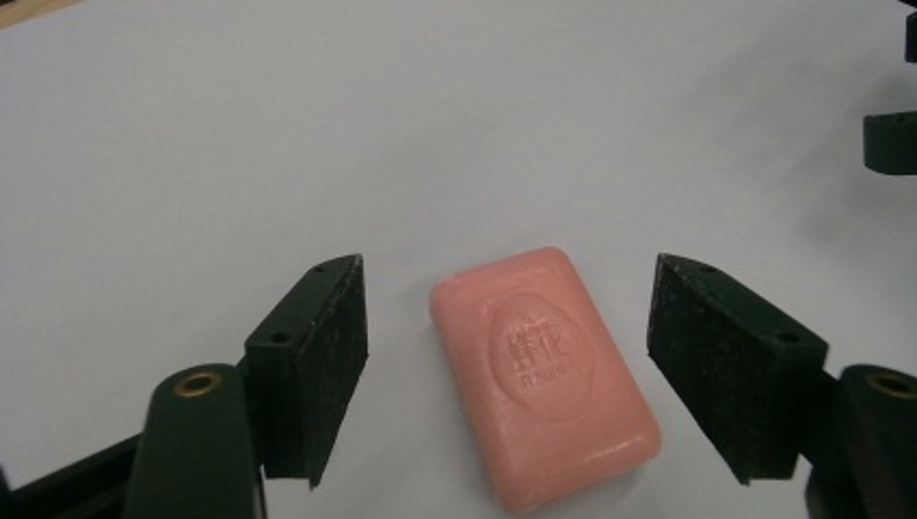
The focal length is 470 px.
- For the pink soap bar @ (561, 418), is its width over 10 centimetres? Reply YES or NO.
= NO
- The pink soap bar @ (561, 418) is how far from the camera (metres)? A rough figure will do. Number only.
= 0.14
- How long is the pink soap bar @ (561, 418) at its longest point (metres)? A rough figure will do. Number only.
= 0.07
